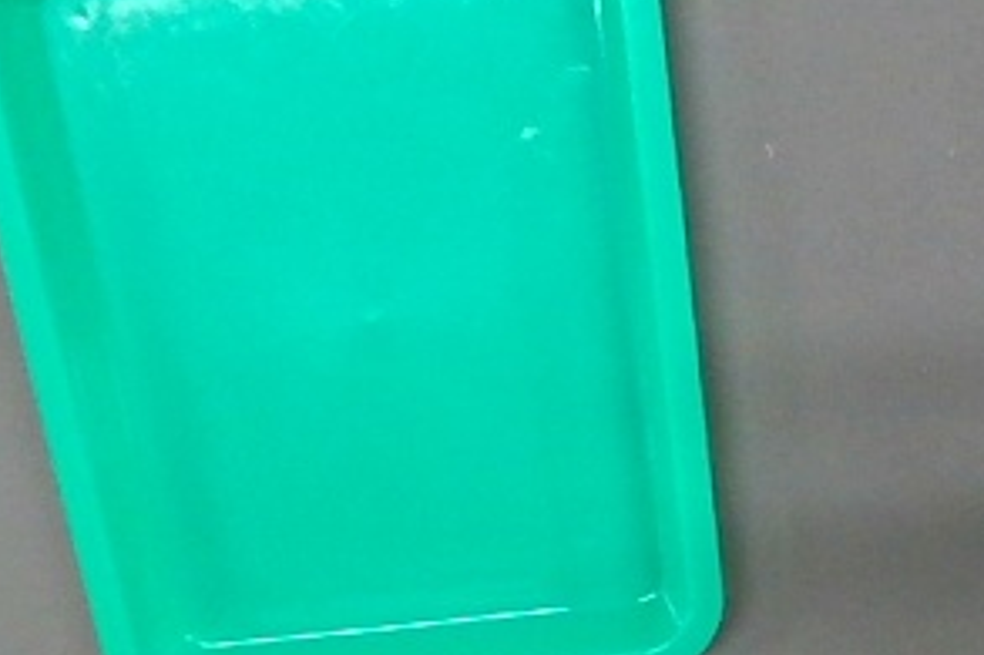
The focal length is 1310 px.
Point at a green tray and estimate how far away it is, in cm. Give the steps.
Location: (347, 270)
Opposite edges: (23, 334), (689, 250)
Apparent size = √((689 - 23)² + (334 - 250)²) = 671 px
Physical size ≈ 26.3 cm
Depth = focal length · physical size / apparent size = 1310 · 26.3 / 671 = 51.3 cm
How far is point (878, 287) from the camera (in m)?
0.535
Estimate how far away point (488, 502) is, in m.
0.559
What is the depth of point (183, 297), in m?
0.533
